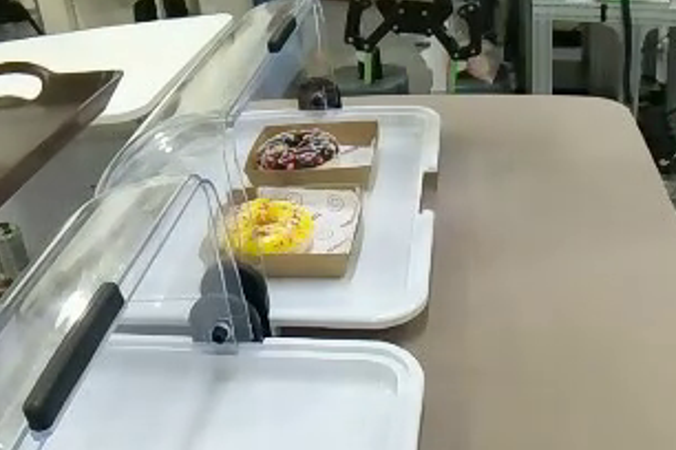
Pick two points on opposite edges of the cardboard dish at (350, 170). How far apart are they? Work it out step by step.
Real span ≈ 14.9 cm
Edges: (250, 154), (376, 154)
Span in the image = 376 − 250 = 126 px
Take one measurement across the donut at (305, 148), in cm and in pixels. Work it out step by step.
Real span ≈ 8.9 cm
Edges: (261, 153), (340, 145)
Span in the image = √((340 − 261)² + (153 − 145)²) = 79 px
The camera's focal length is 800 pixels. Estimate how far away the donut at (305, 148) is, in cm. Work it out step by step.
Depth = focal length × real span ÷ span in the image = 800 × 8.9 ÷ 79 = 90.1 cm
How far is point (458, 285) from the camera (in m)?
0.69
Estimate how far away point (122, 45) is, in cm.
152.7
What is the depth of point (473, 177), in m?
0.85
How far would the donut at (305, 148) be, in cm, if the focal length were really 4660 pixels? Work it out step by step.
Depth = focal length × real span ÷ span in the image = 4660 × 8.9 ÷ 79 = 525.0 cm
